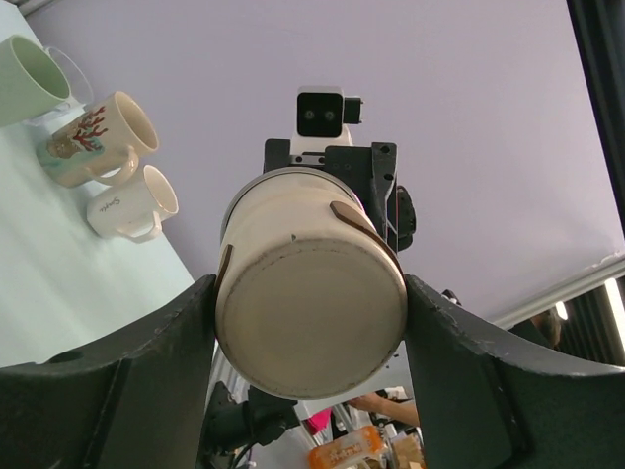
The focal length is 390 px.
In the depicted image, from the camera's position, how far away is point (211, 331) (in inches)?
4.87

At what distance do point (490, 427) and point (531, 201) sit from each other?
0.926 meters

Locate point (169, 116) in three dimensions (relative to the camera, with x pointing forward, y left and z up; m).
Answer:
(0.770, 0.285, 0.236)

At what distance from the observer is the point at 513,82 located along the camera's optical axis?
78.3 centimetres

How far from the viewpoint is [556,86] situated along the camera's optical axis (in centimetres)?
78.9

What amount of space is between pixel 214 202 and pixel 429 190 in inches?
18.35

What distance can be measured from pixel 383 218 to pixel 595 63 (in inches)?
134.20

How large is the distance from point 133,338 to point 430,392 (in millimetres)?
76

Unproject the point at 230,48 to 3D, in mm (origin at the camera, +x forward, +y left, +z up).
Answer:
(740, 157, 356)

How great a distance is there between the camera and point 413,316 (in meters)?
0.120

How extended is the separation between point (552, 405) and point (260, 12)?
2.675ft

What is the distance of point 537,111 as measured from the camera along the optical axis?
0.802 meters

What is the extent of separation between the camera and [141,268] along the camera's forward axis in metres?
0.652

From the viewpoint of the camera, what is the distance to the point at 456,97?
78.6 cm

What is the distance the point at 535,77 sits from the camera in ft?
2.564

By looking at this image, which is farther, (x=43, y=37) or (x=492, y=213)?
(x=492, y=213)

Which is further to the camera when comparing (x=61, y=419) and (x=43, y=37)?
(x=43, y=37)

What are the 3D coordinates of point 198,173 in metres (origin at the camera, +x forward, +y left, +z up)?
(0.805, 0.236, 0.127)

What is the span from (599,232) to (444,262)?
1.228ft

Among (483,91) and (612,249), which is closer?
(483,91)

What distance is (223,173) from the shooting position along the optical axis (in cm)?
80.8

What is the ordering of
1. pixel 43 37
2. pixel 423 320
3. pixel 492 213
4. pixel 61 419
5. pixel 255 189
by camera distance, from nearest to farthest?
pixel 61 419
pixel 423 320
pixel 255 189
pixel 43 37
pixel 492 213

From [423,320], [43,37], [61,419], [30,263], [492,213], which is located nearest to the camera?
[61,419]
